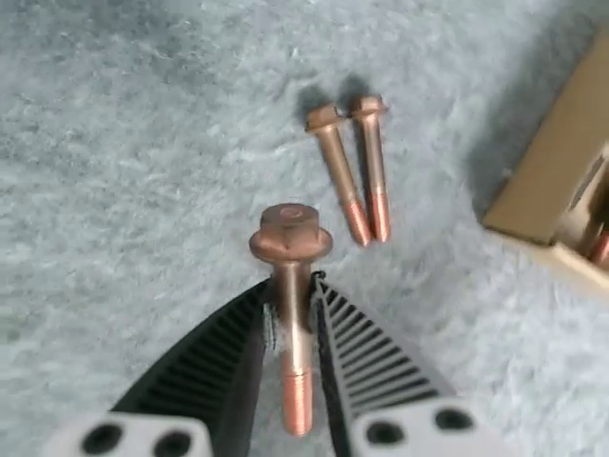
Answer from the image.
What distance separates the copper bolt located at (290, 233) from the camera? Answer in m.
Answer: 0.110 m
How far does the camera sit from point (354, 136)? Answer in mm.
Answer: 219 mm
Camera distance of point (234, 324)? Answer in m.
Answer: 0.111 m
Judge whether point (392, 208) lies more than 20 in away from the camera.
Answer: No
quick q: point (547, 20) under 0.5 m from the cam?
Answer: Yes
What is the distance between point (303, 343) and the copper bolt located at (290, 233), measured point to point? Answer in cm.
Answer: 3.5 cm
